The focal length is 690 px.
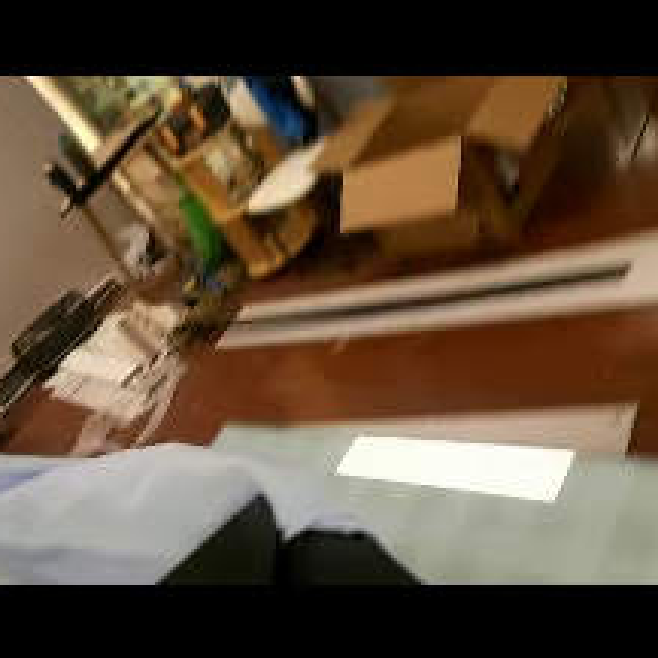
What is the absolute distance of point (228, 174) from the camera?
123.2 centimetres

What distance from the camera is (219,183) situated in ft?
4.062

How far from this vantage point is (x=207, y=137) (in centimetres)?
120.2

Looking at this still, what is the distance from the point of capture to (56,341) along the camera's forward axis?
1.642 m
